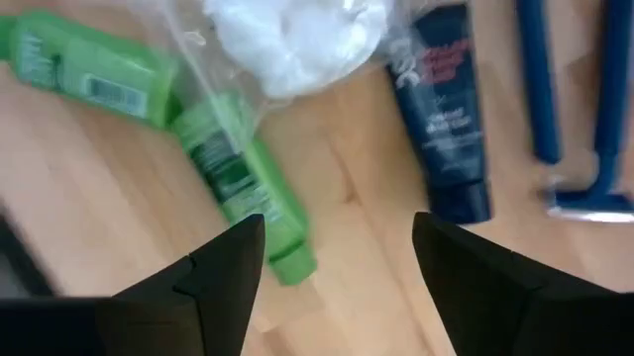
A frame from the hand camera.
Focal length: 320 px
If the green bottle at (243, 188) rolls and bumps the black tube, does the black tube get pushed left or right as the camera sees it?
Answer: right
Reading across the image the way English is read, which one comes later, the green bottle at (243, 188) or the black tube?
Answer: the black tube
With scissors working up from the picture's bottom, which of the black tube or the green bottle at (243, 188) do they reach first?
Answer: the green bottle
